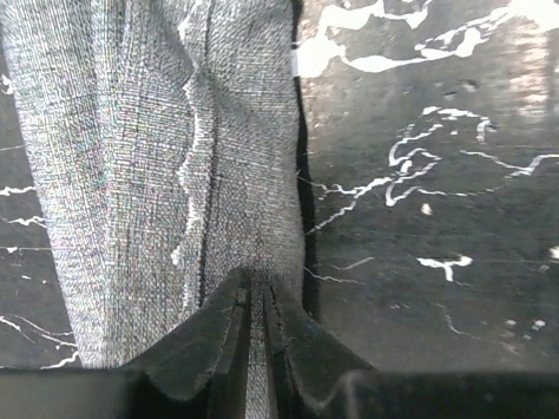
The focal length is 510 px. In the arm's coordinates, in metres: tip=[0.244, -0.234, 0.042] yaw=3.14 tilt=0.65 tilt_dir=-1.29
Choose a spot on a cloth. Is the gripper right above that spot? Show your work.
Cloth: pixel (149, 46)
Spot straight below the gripper: (275, 247)
Error right in the picture ~ -0.032 m
Error up in the picture ~ 0.066 m
Picture right, in the arm's axes = (cos(yaw), sin(yaw)) = (cos(3.14), sin(3.14)) = (-1.000, 0.002)
Picture up, in the arm's axes = (-sin(yaw), cos(yaw)) = (-0.002, -1.000)
Move = error right * picture right + error up * picture up = -0.032 * (-1.000, 0.002) + 0.066 * (-0.002, -1.000) = (0.032, -0.066) m
Goal = tip + move = (0.244, -0.234) + (0.032, -0.066) = (0.276, -0.300) m
Length of the move = sqrt(0.032**2 + (-0.066)**2) = 0.073 m
Lined up (within 0.02 m)? 0.073 >= 0.02, so no
